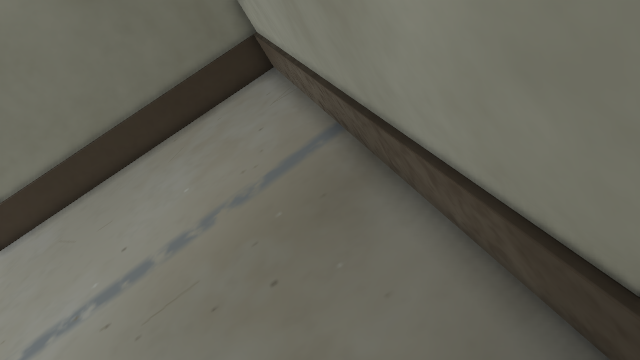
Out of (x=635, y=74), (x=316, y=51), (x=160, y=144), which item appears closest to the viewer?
(x=635, y=74)

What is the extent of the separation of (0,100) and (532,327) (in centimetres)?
123.8

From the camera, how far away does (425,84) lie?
0.401m

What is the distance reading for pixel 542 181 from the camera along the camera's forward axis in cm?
31.7

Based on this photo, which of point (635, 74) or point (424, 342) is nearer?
point (635, 74)

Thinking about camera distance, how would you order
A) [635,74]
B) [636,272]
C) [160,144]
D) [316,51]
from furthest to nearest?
1. [160,144]
2. [316,51]
3. [636,272]
4. [635,74]

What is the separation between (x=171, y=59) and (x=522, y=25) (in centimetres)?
114.7

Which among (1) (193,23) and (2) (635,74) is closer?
(2) (635,74)

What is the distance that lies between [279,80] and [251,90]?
0.092 m

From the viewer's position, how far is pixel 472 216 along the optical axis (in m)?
0.469

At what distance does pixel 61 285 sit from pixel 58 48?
0.566m

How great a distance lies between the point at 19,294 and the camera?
1021 millimetres

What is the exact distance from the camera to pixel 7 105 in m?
1.183

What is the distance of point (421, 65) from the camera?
0.383 metres

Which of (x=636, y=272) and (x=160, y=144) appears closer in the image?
(x=636, y=272)

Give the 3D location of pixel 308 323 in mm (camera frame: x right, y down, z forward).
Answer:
(-13, 160, 555)

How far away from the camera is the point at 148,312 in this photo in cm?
73.2

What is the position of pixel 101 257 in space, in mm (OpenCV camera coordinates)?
(-421, 149, 959)

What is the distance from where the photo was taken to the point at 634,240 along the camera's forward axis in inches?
10.31

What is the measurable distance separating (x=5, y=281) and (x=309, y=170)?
789 mm

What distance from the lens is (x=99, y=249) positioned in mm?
993

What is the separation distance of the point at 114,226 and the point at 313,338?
0.667 meters

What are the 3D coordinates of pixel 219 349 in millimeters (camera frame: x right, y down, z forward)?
(-120, 202, 595)
